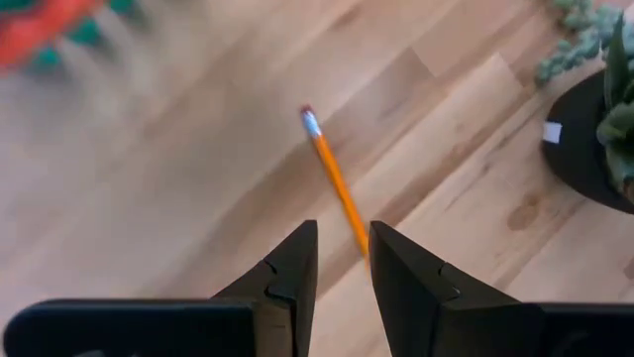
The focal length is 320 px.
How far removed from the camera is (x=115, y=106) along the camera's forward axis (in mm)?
194

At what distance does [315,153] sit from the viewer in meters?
0.216

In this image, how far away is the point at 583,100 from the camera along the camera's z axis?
0.194 m

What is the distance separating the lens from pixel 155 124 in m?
0.200

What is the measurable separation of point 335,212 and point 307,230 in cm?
12.5

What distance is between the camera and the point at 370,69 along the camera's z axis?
0.712 ft

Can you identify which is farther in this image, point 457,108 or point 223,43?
point 457,108

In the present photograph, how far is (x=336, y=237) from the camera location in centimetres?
22.4

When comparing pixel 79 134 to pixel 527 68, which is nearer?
pixel 79 134

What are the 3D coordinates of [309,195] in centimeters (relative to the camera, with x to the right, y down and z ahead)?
(-0.6, 1.0, 21.8)

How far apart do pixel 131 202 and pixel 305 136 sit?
0.395ft

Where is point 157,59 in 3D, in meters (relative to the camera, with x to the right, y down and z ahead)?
(-0.099, -0.075, 0.195)

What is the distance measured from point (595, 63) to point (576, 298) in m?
0.185

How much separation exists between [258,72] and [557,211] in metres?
0.247

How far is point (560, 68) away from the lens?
22.2cm

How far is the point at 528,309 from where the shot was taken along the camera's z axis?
3.5 centimetres

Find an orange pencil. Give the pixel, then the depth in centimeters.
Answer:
(336, 180), 21.6 centimeters

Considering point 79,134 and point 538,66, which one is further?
point 538,66
